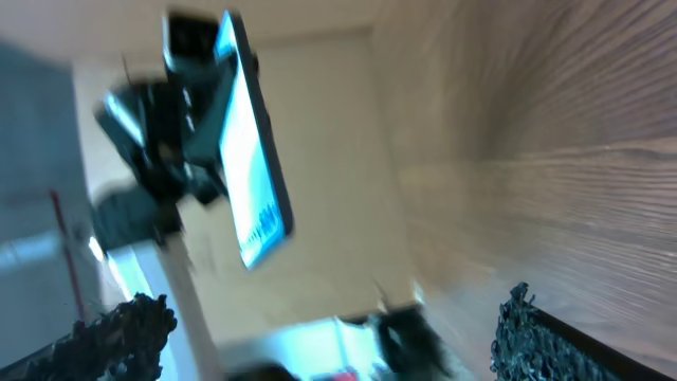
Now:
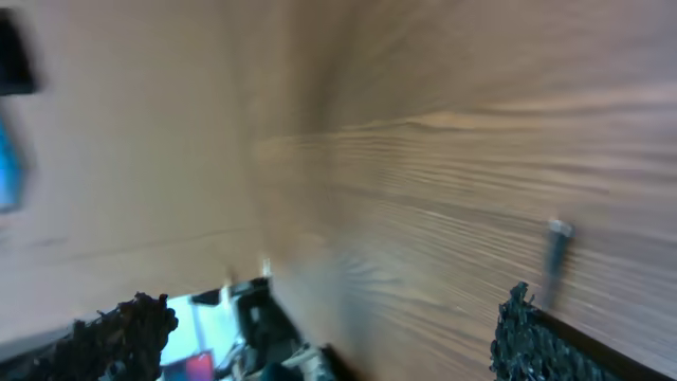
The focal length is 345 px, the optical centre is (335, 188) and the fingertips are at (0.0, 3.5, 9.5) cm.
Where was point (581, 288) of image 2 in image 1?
out of view
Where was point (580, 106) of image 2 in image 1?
out of view
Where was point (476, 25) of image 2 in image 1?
out of view
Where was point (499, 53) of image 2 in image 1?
out of view
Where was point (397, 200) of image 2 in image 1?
[607, 235]
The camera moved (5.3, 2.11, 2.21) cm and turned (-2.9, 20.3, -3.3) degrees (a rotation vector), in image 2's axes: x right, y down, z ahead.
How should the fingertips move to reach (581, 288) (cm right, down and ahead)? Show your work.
Match in image 1: out of view, so can't triangulate
Estimated depth ~ 18.8 cm
Right of the camera ~ 13.6 cm
Down from the camera ~ 5.5 cm
From the fingertips = (right, down, depth) - fingertips = (13.6, 5.5, 18.8) - (0.0, 3.5, 9.5) = (13.6, 2.0, 9.3) cm
If I closed now, would that point be between the fingertips? no
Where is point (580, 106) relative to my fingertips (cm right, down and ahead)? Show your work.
Match in image 1: out of view, so can't triangulate
Estimated depth ~ 17.3 cm
Right of the camera ~ 12.5 cm
Down from the camera ~ -4.2 cm
From the fingertips = (right, down, depth) - fingertips = (12.5, -4.2, 17.3) - (0.0, 3.5, 9.5) = (12.5, -7.7, 7.8) cm
If I closed now, would that point be between the fingertips? no
